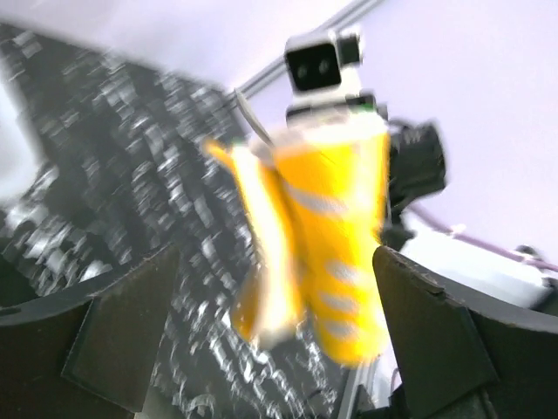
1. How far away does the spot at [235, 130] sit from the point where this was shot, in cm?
82.6 cm
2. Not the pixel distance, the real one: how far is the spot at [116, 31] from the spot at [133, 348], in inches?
21.1 in
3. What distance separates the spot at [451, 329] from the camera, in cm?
8.6 cm
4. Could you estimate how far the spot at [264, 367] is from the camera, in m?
0.499 m
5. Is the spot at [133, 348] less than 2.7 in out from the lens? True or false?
False
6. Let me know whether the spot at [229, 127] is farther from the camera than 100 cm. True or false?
False
